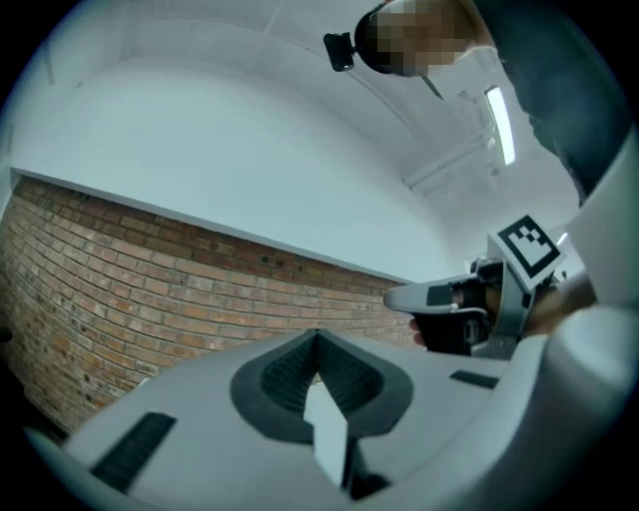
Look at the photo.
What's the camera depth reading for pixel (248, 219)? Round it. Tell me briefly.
57cm or so.
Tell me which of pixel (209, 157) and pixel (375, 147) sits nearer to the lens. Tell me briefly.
Pretty sure it's pixel (209, 157).
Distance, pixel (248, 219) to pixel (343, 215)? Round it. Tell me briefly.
approx 55cm
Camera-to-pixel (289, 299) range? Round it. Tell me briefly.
Roughly 71cm.
